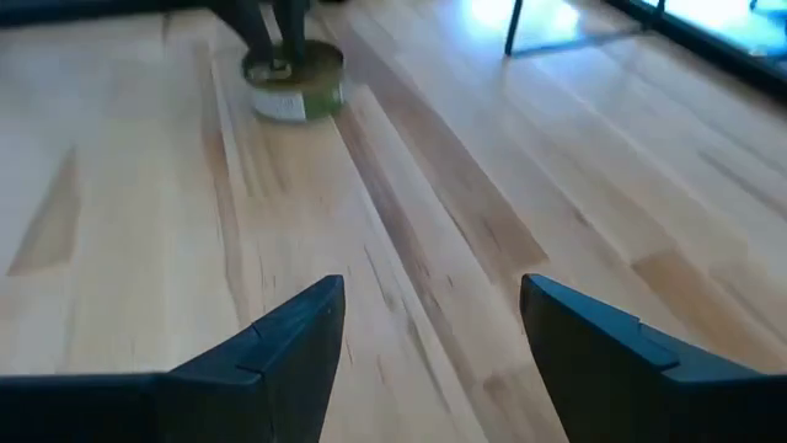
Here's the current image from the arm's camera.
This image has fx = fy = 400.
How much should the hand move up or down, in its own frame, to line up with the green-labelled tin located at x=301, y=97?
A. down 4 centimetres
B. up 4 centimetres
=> B
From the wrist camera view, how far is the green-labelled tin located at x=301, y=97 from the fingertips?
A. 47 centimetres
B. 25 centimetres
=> B
